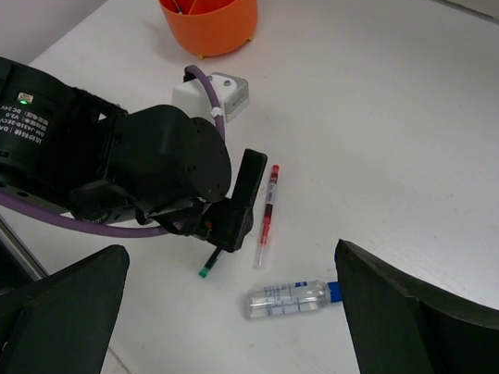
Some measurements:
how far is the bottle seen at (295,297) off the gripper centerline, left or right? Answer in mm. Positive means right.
62
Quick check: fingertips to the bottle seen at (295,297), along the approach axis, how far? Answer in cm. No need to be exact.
9
